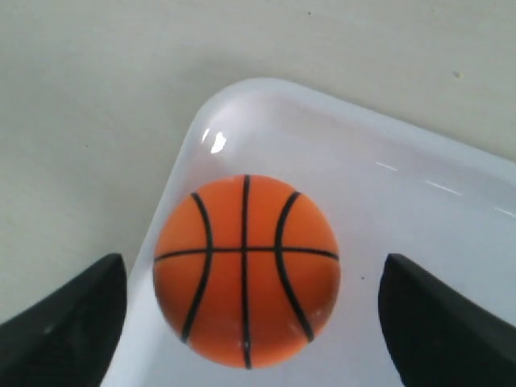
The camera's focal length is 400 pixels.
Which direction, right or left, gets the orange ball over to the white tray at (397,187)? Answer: right
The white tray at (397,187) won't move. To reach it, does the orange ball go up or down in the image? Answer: up
